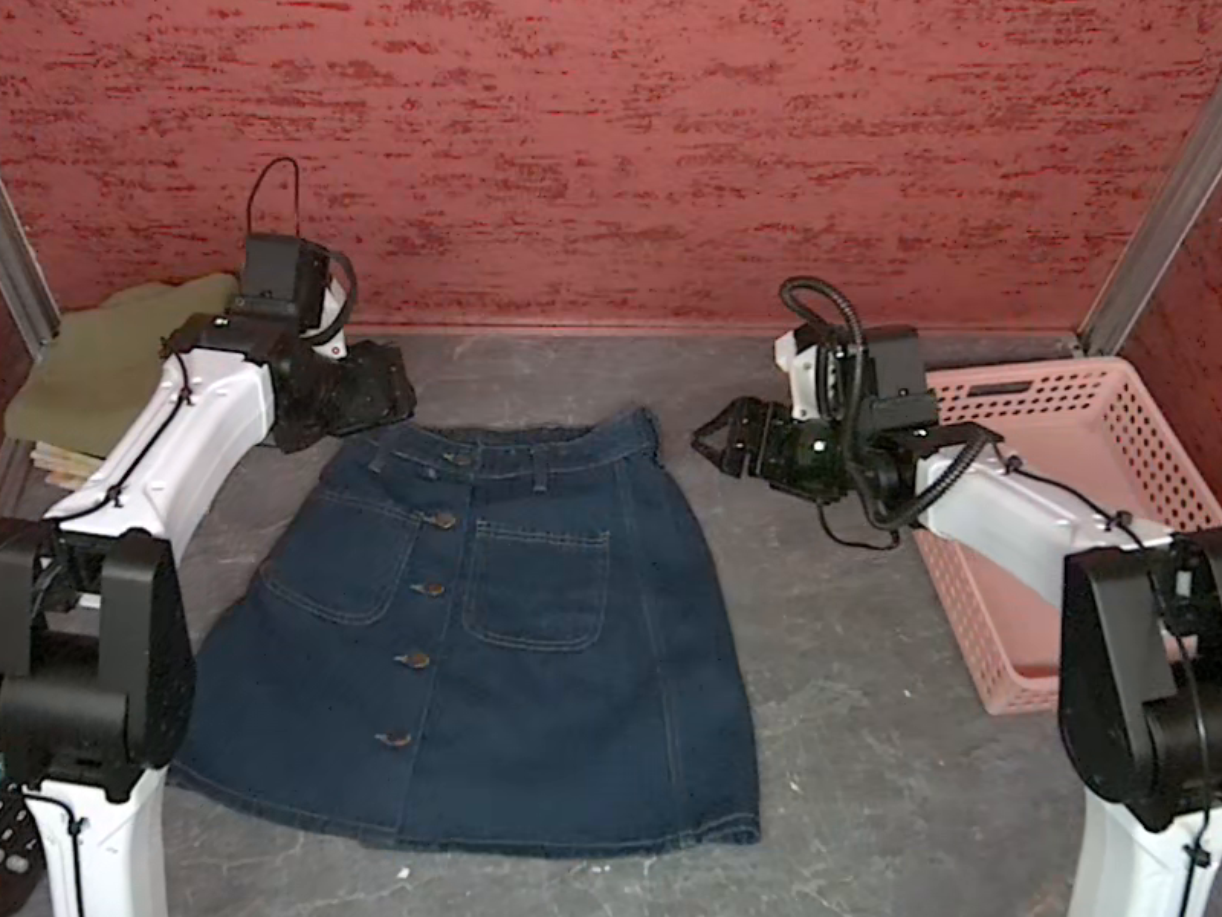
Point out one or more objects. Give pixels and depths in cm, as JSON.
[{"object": "floral pastel skirt", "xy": [48, 454], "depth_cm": 109.4}, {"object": "olive green skirt", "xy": [93, 366], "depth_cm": 115.1}, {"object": "dark blue skirt", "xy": [504, 636], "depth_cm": 98.6}]
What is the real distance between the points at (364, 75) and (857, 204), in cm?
51.4
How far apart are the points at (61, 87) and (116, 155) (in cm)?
7.9
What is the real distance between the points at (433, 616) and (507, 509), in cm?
13.1
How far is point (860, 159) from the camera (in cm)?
109.8
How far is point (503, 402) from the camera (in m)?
1.18
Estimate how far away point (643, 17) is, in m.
0.97
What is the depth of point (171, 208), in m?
1.14
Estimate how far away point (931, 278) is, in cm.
121.7
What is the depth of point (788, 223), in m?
1.16
